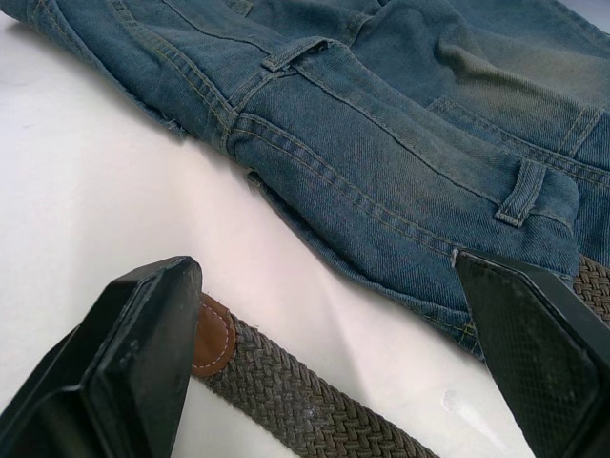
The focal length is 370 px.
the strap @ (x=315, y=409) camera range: 138 millimeters
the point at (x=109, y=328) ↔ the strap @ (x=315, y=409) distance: 99 millimeters
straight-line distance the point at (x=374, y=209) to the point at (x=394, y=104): 74 millimeters
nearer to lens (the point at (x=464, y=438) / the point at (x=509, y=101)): the point at (x=464, y=438)
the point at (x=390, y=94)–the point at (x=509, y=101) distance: 81 millimeters
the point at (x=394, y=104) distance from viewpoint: 215 millimeters
